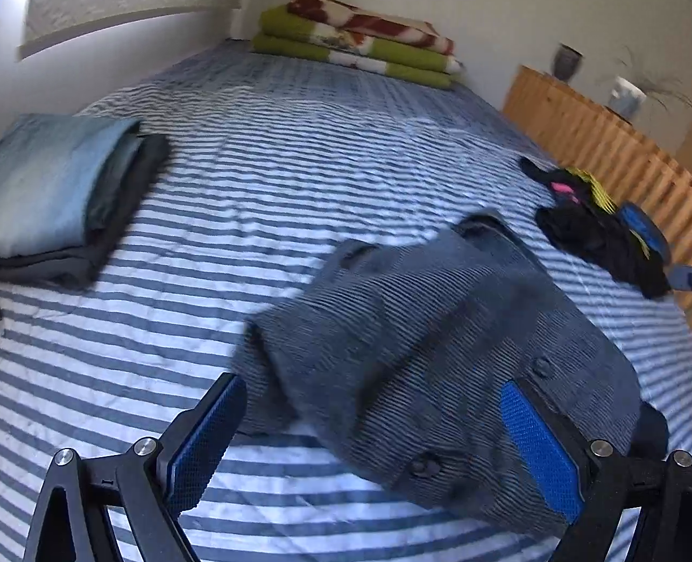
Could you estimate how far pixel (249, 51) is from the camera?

41.5 inches.

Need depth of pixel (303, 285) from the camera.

About 11.6 inches.

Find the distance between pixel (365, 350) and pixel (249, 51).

That's roughly 53.9 inches.

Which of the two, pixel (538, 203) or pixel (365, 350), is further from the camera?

My answer is pixel (538, 203).

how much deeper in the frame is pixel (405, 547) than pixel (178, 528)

Roughly 4.4 inches.

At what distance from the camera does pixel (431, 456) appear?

It's roughly 6.0 inches from the lens.

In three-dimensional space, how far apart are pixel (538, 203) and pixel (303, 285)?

My estimate is 19.1 inches.

